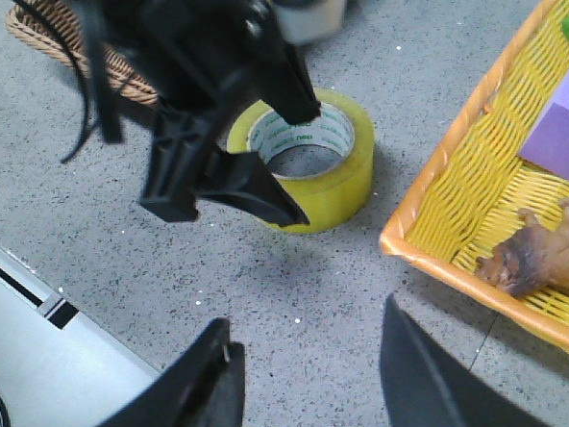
**Question:** The purple block within 20 cm of the fingers' ends? Reply YES or NO.
**Answer:** NO.

**Question:** how much to nudge the hand left or right for the tape
(Unit: cm) Use signs: + is left.
**Answer:** -1.6

**Question:** 43 cm forward along the gripper axis — would that still leave it short of the yellow basket at pixel column 455, row 213? Reply YES or NO.
**Answer:** NO.

**Question:** In this picture, the brown toy is left of the gripper or right?
**Answer:** right

**Question:** Tell me how much farther the gripper must advance to line up with the brown toy. (Unit: cm)
**Answer:** 16.5

**Question:** How much lateral travel brings the tool tip in line with the yellow basket at pixel column 455, row 213? (Unit: cm) Use signs: + is left.
**Answer:** -10.0

**Question:** I want to know how far the tape is from the camera. (Unit: cm)
**Answer:** 33.2

